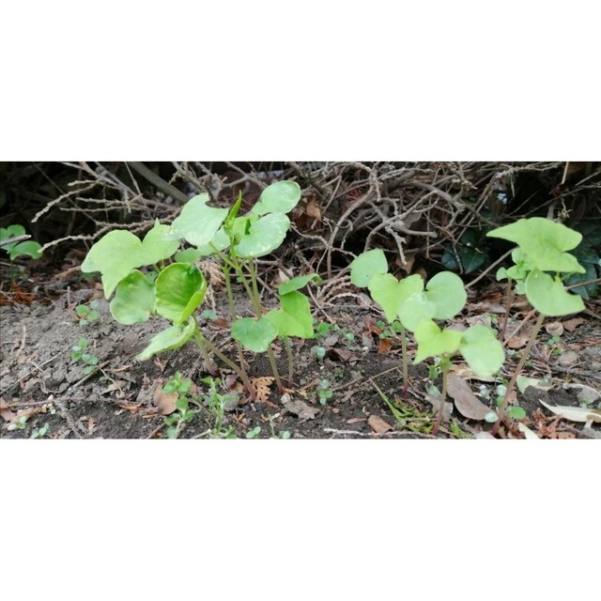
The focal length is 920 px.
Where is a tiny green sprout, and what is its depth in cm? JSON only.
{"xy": [539, 277], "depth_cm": 50.3}
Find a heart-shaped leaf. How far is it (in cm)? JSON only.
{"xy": [127, 254], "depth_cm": 56.1}
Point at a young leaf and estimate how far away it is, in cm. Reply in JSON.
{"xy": [543, 243], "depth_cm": 50.8}
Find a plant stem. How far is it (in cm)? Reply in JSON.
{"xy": [517, 372], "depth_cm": 55.8}
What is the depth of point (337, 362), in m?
0.654
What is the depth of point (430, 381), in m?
0.626
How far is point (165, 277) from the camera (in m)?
0.547
